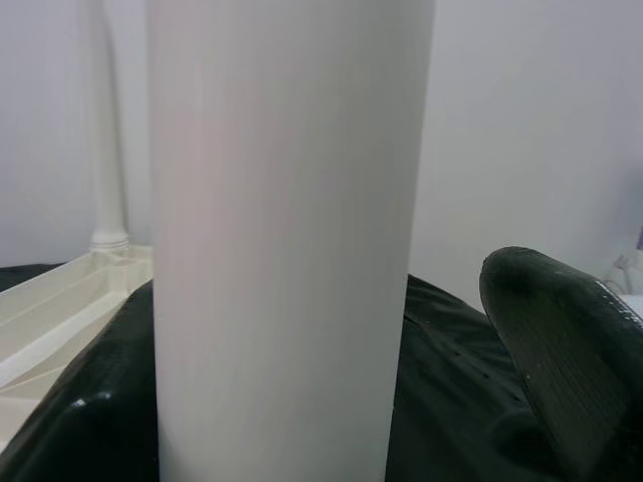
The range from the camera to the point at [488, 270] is 9.8 centimetres.
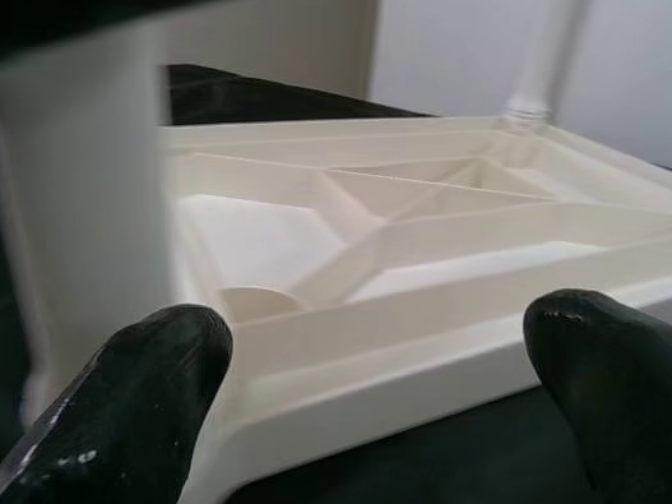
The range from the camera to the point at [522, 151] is 41.9 centimetres.
